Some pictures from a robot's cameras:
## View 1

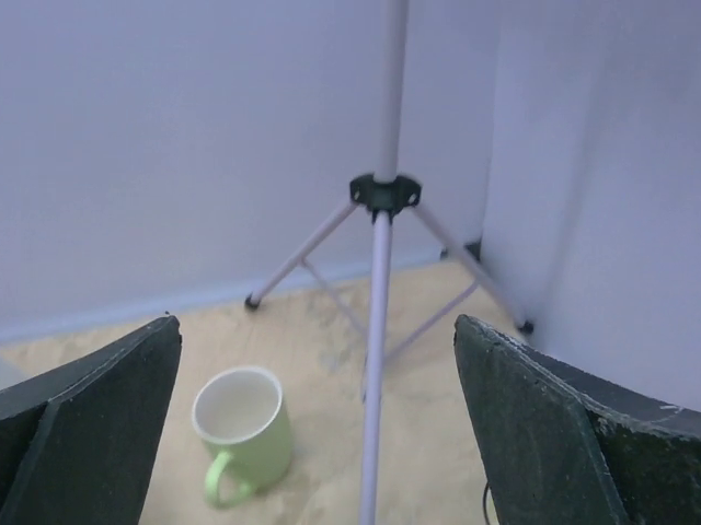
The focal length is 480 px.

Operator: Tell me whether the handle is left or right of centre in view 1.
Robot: left
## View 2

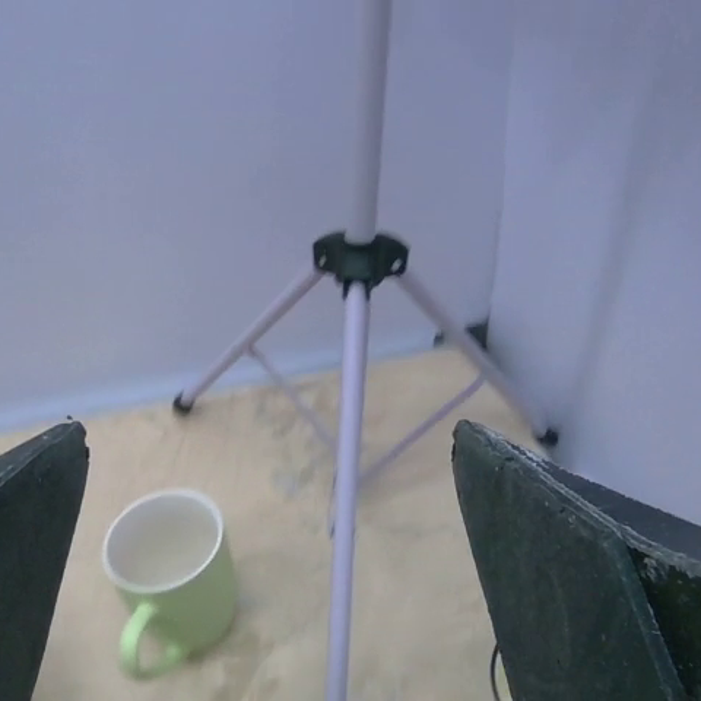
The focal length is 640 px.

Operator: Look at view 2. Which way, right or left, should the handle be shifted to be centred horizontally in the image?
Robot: right
